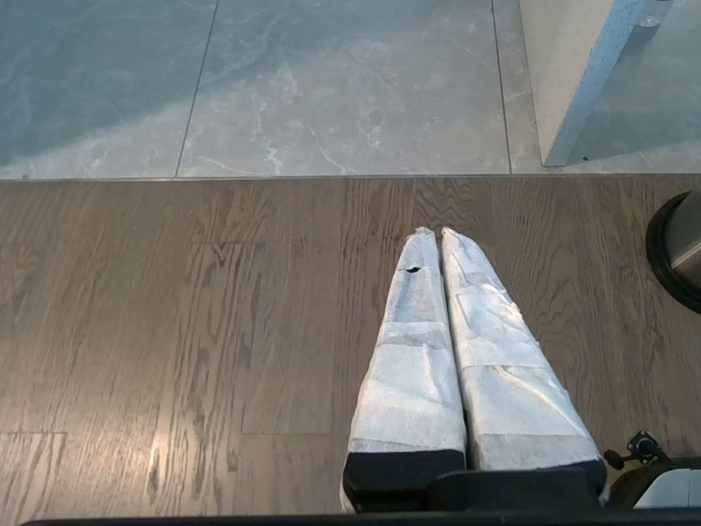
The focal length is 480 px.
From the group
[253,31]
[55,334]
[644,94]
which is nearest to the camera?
[55,334]

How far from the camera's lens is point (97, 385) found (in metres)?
0.76

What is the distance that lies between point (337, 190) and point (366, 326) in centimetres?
25.7

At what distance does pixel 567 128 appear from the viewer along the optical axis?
2.388 feet

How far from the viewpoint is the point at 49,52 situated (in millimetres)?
1074

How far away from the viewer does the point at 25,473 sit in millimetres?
716

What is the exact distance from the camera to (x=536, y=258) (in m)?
0.76

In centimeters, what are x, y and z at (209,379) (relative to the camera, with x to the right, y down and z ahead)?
(-21.2, 17.7, 73.9)

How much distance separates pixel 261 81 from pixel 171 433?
67.7 cm

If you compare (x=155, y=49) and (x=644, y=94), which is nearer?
(x=644, y=94)

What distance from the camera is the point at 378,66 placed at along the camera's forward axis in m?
0.97

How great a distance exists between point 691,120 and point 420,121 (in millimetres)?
513

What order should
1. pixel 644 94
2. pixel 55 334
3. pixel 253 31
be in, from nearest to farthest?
pixel 55 334 → pixel 644 94 → pixel 253 31

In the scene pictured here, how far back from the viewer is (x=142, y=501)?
0.68m

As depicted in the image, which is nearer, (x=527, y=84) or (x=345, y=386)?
(x=345, y=386)

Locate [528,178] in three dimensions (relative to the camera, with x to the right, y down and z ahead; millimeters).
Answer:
(317, -150, 823)

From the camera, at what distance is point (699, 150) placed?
31.87 inches

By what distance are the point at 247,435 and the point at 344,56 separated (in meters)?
0.75

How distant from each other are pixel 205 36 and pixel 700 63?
3.375 ft

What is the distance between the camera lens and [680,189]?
2.564ft

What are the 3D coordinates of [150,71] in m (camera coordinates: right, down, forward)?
(-0.409, -0.393, 1.023)

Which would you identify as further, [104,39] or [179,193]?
[104,39]

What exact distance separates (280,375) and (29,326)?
1.381 feet
